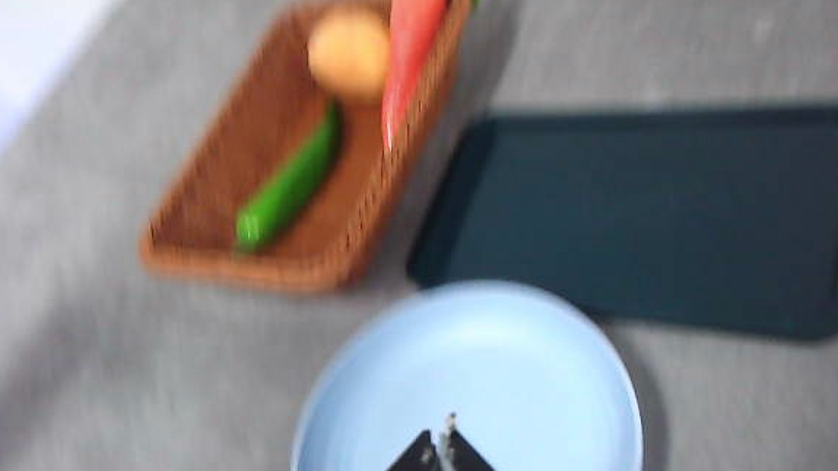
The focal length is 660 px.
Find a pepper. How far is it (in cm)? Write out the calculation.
Position in the image: (273, 206)
Edges: (238, 248), (340, 126)
Span in the image = √((340 − 238)² + (248 − 126)²) = 159 px
Real span ≈ 12.8 cm
Depth = focal length × real span / span in the image = 660 × 12.8 / 159 = 53.1 cm
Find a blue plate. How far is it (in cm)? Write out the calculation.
Position in the image: (501, 355)
Edges: (305, 406), (639, 426)
Span in the image = √((639 − 305)² + (426 − 406)²) = 335 px
Real span ≈ 19.7 cm
Depth = focal length × real span / span in the image = 660 × 19.7 / 335 = 38.8 cm
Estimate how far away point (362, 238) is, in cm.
41.4
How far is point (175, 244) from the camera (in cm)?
50.4
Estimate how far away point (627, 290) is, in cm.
38.8
